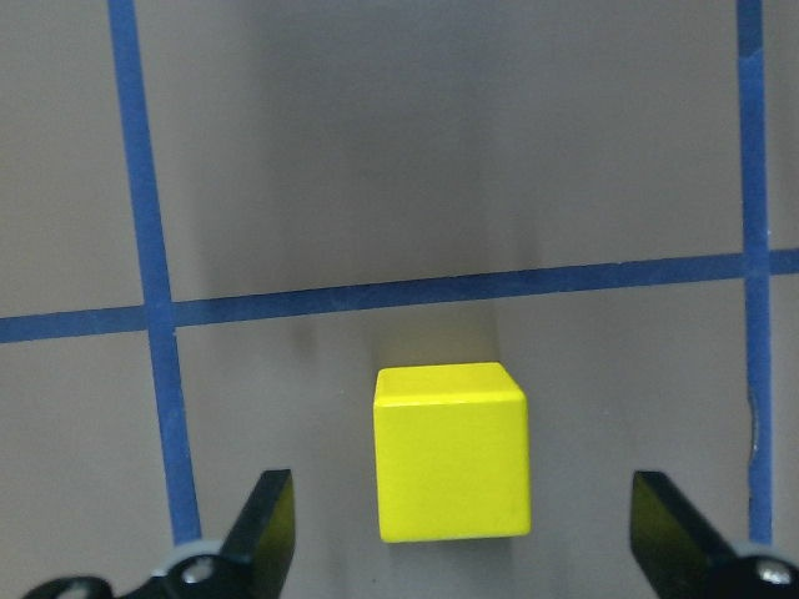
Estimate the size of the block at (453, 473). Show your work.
True size ≈ 6.2 cm
Edge pixels: (448, 364), (456, 537)
Apparent size = √((456 − 448)² + (537 − 364)²) = 173 px
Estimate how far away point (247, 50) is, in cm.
21.8
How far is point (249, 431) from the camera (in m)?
0.233
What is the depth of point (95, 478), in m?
0.233
